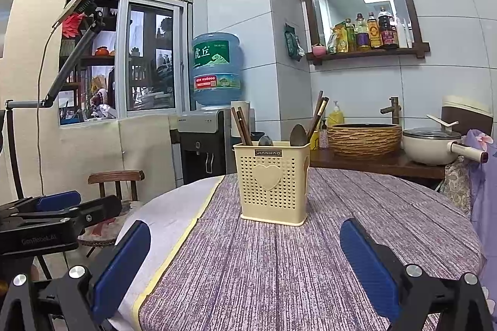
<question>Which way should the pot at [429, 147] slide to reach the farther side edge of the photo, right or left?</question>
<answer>left</answer>
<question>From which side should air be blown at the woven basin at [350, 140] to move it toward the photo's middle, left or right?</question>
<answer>right</answer>
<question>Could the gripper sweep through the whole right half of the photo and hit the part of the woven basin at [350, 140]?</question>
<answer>yes</answer>
